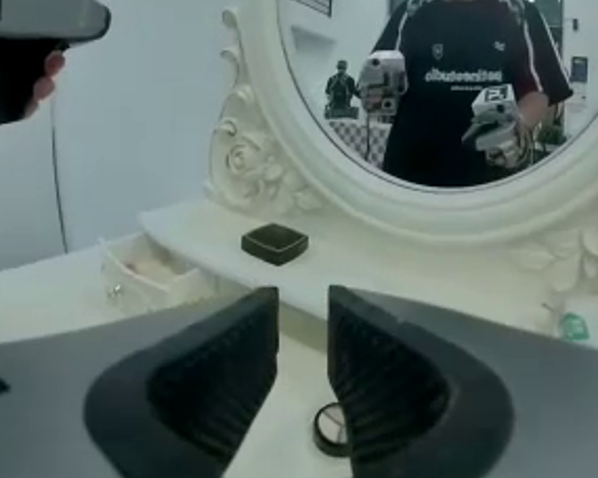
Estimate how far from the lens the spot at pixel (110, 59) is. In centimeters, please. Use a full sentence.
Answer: The spot at pixel (110, 59) is at a depth of 69.8 cm.
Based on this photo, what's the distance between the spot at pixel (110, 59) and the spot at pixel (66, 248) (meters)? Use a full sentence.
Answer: The distance of the spot at pixel (110, 59) from the spot at pixel (66, 248) is about 1.036 m.
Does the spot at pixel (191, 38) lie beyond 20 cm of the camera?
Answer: Yes
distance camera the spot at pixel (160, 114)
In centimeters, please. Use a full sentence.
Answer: Seen from the camera, the spot at pixel (160, 114) lies at a depth of 62.0 cm.
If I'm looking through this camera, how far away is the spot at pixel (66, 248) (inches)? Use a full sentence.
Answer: The camera is separated from the spot at pixel (66, 248) by 53.5 in.
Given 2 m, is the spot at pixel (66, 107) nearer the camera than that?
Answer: Yes
